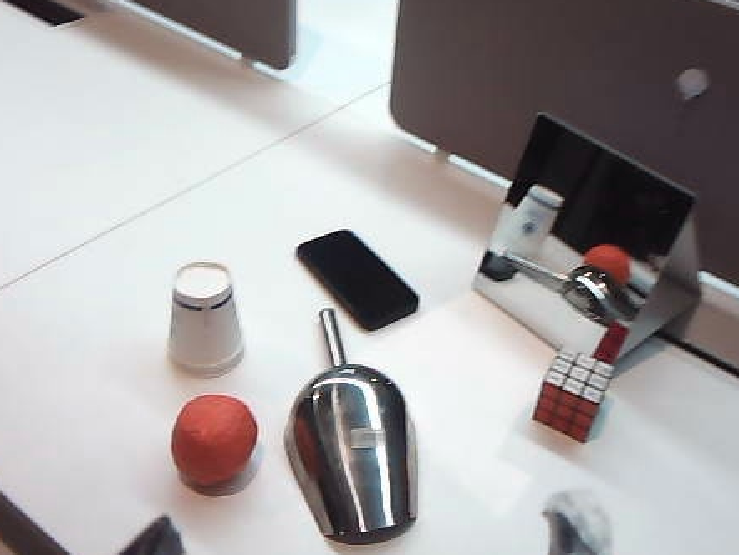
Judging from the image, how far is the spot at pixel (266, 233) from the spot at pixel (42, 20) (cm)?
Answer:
The distance is about 69.7cm.
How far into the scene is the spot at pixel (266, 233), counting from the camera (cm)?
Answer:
Maybe 96.5cm.
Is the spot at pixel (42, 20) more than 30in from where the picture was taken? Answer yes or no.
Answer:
yes
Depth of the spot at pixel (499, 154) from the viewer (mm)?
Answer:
About 1038mm from the camera.
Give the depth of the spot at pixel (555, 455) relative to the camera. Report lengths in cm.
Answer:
I'd say 74.4cm.
